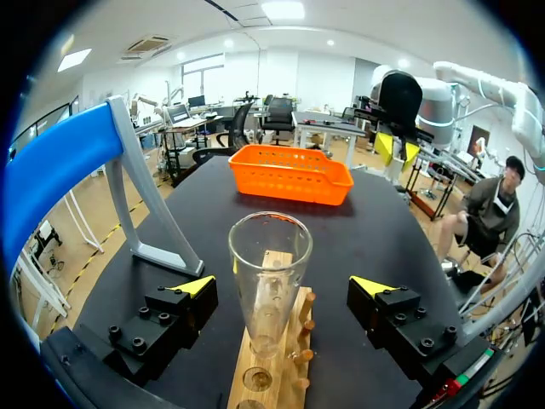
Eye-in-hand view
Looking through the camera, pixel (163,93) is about 369 cm away.
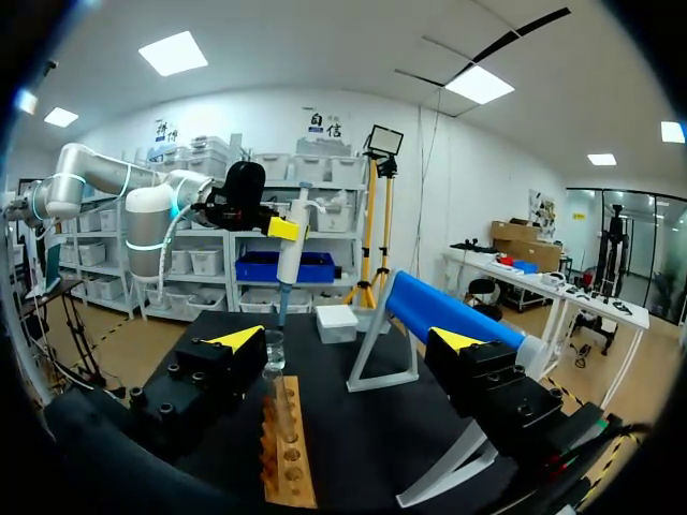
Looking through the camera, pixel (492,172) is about 280 cm away.
